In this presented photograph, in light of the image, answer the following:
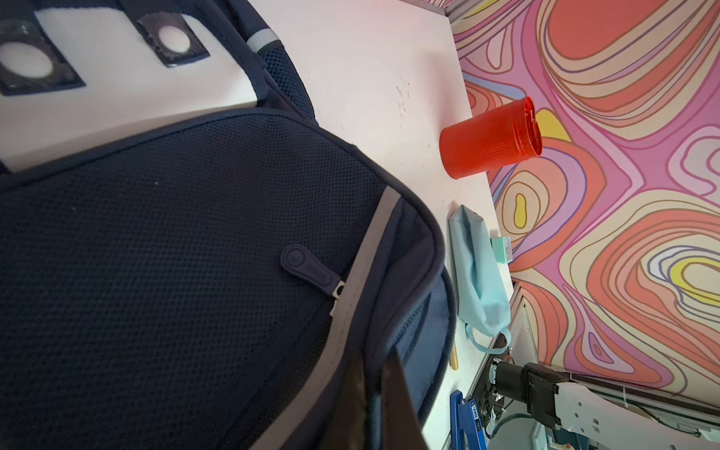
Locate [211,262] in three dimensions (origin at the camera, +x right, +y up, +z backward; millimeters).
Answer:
(-61, -14, -106)

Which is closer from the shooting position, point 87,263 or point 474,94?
point 87,263

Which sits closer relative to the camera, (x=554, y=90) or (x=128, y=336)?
(x=128, y=336)

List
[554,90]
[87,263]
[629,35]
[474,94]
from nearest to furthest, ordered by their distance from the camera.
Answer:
[87,263], [629,35], [554,90], [474,94]

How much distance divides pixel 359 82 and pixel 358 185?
0.984 feet

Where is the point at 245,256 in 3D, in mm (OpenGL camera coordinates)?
(-50, -13, -112)

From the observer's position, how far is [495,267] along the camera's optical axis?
0.504 m

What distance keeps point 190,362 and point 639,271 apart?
2.825ft

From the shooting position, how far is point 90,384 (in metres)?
0.083

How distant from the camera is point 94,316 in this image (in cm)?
8.7

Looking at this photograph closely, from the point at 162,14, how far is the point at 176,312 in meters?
0.131

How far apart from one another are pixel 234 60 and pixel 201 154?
2.56 inches

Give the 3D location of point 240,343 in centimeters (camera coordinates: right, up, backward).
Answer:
(-4.8, -4.4, -10.3)

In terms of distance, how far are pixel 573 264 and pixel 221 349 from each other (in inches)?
33.02

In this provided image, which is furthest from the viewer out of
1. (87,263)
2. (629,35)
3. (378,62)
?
(629,35)

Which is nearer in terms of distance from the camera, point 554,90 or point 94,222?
point 94,222

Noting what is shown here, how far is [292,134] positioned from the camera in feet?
0.464

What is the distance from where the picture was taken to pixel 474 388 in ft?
1.710

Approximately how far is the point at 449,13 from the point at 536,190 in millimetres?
489

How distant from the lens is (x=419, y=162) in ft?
1.537

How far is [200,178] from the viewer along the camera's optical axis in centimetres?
11.3

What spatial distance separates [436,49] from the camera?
557 millimetres

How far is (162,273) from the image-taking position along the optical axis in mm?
97
